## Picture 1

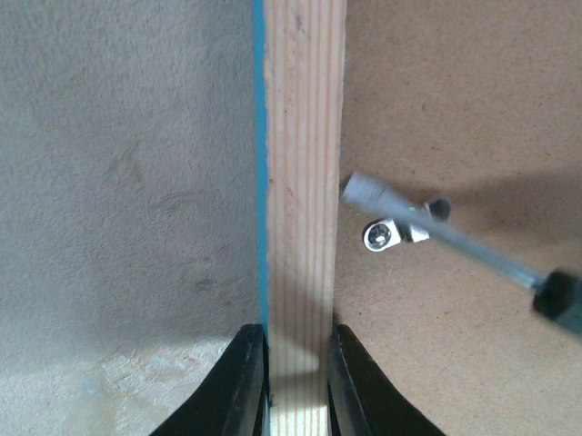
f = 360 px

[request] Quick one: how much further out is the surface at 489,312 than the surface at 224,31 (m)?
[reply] about 0.027 m
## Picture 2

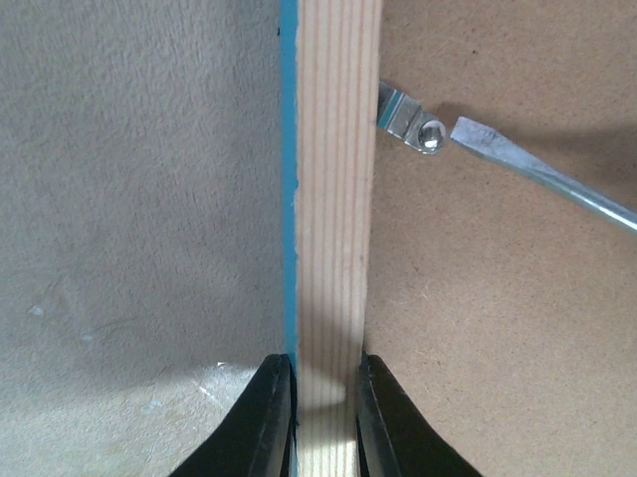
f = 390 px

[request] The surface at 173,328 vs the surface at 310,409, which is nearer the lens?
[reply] the surface at 310,409
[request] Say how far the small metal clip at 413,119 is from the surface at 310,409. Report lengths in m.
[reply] about 0.059 m
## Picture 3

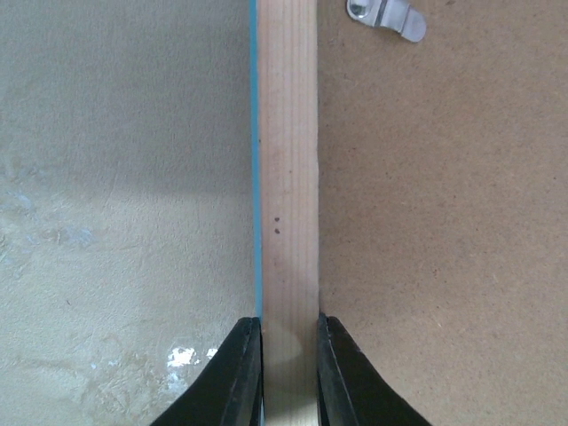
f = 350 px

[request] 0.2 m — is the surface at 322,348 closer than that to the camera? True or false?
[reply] true
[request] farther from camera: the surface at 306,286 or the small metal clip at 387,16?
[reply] the small metal clip at 387,16
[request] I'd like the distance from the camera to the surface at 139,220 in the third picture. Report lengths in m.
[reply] about 0.155 m
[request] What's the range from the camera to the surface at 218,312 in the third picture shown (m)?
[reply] about 0.164 m
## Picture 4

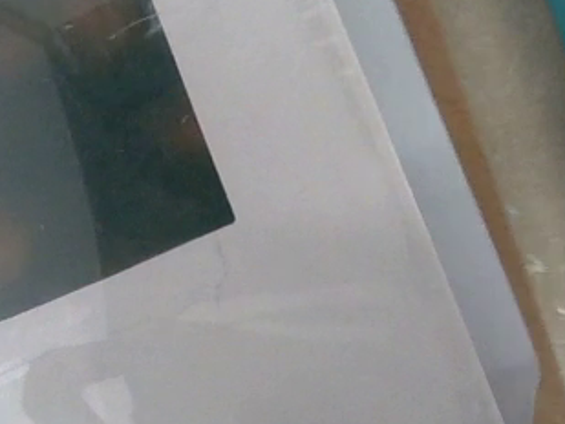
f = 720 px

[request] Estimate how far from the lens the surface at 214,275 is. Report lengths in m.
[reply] about 0.124 m
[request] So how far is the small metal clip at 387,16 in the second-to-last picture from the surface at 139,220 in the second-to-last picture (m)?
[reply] about 0.140 m
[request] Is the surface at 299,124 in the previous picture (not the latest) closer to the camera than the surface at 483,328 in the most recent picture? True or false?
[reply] true
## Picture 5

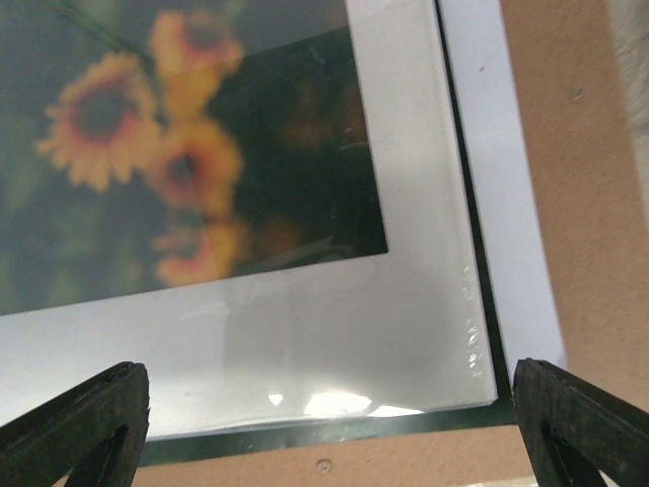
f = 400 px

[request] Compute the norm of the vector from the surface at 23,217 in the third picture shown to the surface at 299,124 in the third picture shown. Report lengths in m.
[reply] about 0.138 m
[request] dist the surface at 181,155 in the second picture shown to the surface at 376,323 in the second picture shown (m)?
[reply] about 0.060 m
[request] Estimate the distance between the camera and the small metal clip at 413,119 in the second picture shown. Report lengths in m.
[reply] about 0.080 m
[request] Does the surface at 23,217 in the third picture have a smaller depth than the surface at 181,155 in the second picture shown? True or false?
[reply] false
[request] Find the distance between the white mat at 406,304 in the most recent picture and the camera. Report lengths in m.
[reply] about 0.127 m
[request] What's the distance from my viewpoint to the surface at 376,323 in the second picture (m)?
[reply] about 0.096 m
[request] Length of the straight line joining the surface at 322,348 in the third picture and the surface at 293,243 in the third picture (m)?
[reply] about 0.026 m
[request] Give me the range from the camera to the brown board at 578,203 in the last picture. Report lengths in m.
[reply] about 0.120 m
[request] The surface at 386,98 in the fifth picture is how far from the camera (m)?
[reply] about 0.124 m
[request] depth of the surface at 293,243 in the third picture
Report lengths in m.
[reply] about 0.088 m
